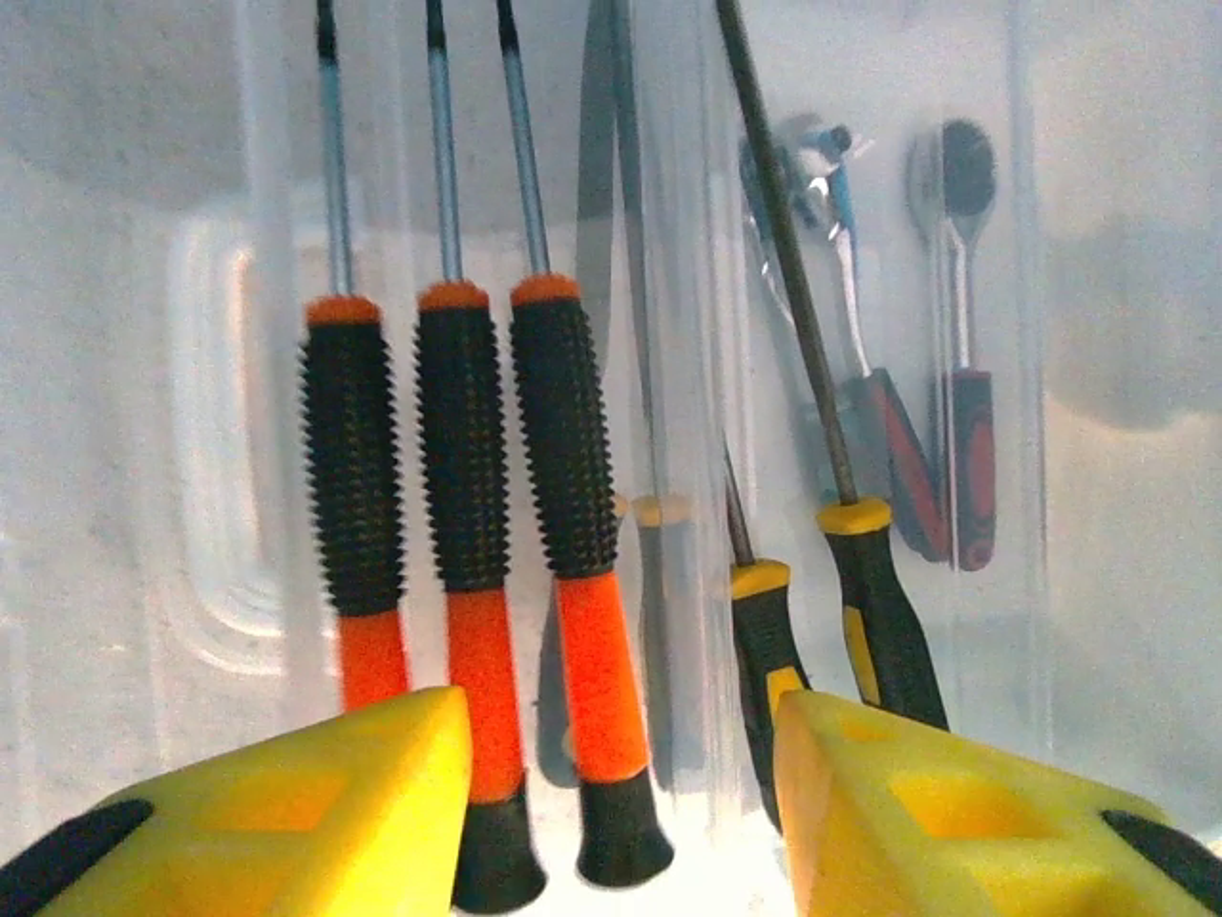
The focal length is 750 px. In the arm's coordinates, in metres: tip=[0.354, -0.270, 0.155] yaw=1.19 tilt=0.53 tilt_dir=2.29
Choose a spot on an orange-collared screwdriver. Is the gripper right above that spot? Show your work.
Orange-collared screwdriver: at (625, 849)
Where the gripper would land: (584, 677)
Offset right in the picture ≈ 0.007 m
Offset up in the picture ≈ -0.027 m
Picture right, in the arm's axes = (cos(yaw), sin(yaw)) = (cos(1.19), sin(1.19)) = (0.372, 0.928)
Picture up, in the arm's axes = (-sin(yaw), cos(yaw)) = (-0.928, 0.372)
Move = offset right × picture right + offset up × picture up = 0.007 × (0.372, 0.928) + (-0.027) × (-0.928, 0.372) = (0.028, -0.004) m
New position = tip + move = (0.354, -0.270) + (0.028, -0.004) = (0.382, -0.274) m
Length of the move = √(0.028² + (-0.004)²) = 0.028 m
Lined up (within 0.02 m)? 0.028 ≥ 0.02, so no
